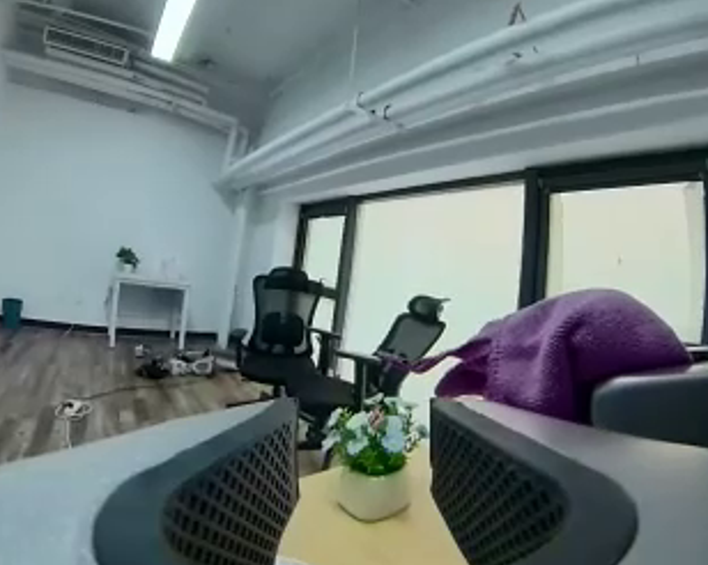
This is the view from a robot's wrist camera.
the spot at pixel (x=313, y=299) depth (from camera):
2.77 m
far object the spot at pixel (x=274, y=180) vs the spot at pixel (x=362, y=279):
the spot at pixel (x=274, y=180)
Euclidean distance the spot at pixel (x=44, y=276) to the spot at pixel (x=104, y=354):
1.24 m
